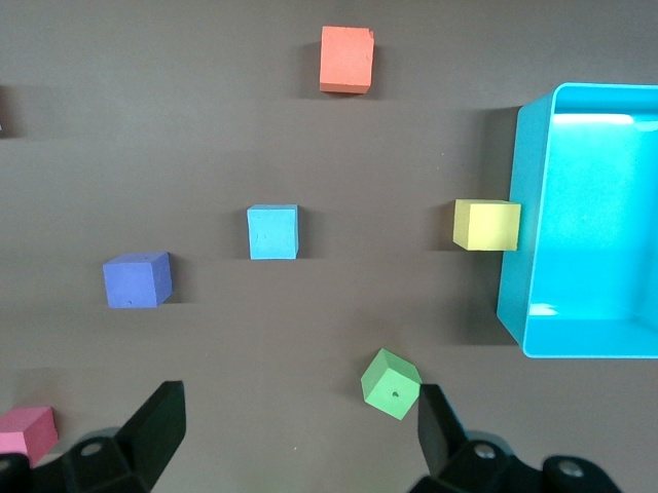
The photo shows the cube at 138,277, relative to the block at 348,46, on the left.
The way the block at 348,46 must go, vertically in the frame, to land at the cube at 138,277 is down.
